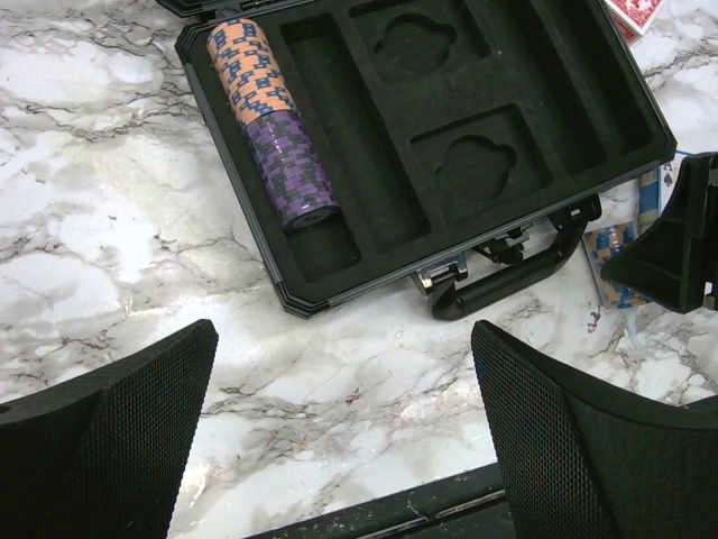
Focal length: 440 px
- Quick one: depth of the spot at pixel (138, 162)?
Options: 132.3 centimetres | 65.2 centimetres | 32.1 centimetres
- 32.1 centimetres
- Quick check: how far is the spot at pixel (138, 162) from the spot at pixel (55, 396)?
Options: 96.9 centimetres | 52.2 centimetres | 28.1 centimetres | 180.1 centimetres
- 28.1 centimetres
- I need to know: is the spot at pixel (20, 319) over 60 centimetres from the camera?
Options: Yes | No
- No
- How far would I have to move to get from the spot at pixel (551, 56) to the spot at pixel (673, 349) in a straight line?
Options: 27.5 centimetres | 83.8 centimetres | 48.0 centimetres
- 27.5 centimetres
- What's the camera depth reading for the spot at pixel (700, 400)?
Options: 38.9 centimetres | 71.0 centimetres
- 38.9 centimetres
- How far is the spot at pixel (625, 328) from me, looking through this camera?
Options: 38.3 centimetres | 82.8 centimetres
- 38.3 centimetres
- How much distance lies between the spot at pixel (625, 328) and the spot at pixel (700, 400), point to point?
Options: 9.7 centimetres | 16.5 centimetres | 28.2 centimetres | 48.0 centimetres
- 9.7 centimetres
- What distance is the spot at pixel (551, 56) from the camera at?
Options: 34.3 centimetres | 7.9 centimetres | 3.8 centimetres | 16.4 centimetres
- 34.3 centimetres
